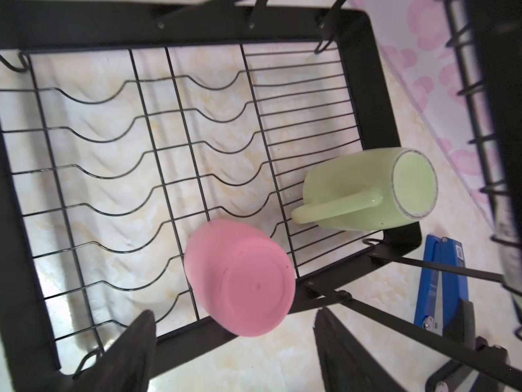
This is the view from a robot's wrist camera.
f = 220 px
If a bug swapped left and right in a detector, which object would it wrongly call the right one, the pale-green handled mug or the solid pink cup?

the solid pink cup

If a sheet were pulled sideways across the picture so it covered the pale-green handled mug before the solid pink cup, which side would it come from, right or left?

right

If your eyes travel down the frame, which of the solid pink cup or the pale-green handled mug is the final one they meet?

the solid pink cup

